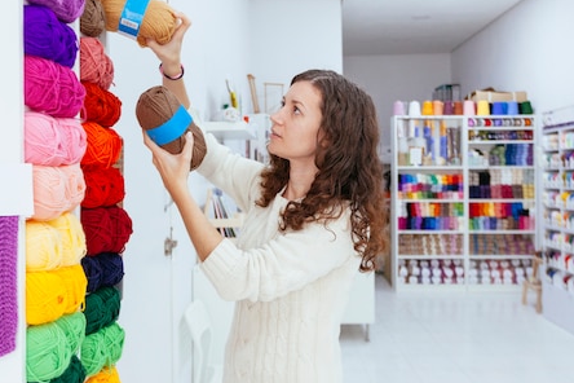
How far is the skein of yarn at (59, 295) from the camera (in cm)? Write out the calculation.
Opposite edges: (25, 293), (86, 293)
Real size ≈ 7.5 cm
Apparent size = 86 − 25 = 61 px
Focal length ≈ 620 px
Distance = focal length × real size / apparent size = 620 × 7.5 / 61 = 76.2 cm
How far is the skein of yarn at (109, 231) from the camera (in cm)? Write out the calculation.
Opposite edges: (83, 231), (133, 231)
Real size ≈ 8.4 cm
Apparent size = 133 − 83 = 50 px
Distance = focal length × real size / apparent size = 620 × 8.4 / 50 = 104.2 cm
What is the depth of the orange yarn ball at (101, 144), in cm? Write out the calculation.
Opposite edges: (93, 122), (93, 167)
Real size ≈ 7.5 cm
Apparent size = 167 − 122 = 45 px
Distance = focal length × real size / apparent size = 620 × 7.5 / 45 = 103.3 cm
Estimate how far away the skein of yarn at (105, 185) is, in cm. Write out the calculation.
Opposite edges: (85, 190), (125, 190)
Real size ≈ 6.8 cm
Apparent size = 125 − 85 = 40 px
Distance = focal length × real size / apparent size = 620 × 6.8 / 40 = 105.4 cm
